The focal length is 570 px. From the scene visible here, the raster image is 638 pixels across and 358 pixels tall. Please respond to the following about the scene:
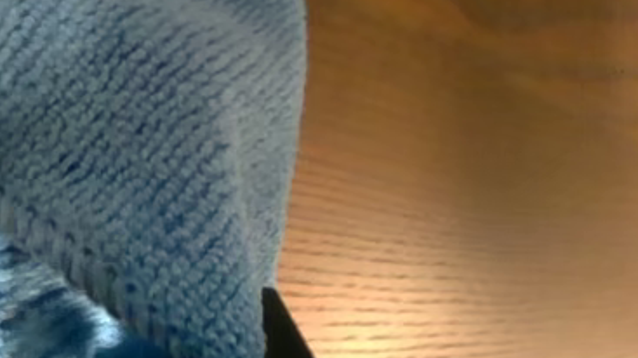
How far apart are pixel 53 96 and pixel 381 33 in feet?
0.368

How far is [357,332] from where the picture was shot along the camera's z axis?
0.219m

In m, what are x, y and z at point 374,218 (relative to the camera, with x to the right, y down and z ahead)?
(0.018, 0.013, 0.201)

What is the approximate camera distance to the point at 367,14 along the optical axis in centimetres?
16.6

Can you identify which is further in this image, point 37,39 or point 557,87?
point 557,87

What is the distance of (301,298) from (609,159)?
16.7cm

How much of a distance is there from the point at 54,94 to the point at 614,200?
0.280 m

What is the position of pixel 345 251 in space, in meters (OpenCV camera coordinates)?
(0.008, 0.024, 0.198)

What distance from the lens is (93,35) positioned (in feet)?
0.281

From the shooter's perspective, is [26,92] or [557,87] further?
[557,87]

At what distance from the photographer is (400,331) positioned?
0.235m

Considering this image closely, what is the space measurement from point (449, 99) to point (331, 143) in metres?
0.050

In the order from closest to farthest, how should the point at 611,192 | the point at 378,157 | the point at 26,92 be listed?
1. the point at 26,92
2. the point at 378,157
3. the point at 611,192

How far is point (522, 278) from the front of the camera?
10.78 inches

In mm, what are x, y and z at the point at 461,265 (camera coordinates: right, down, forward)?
(56, 34, 242)

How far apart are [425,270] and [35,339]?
147 millimetres

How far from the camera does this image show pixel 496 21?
7.85 inches

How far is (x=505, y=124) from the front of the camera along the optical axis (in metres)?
0.224

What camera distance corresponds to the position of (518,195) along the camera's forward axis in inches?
9.71

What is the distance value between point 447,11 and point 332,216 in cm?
7.5

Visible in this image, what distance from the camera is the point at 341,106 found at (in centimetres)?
17.3

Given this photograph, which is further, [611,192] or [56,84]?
[611,192]

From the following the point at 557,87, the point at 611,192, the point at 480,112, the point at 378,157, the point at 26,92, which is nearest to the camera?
the point at 26,92
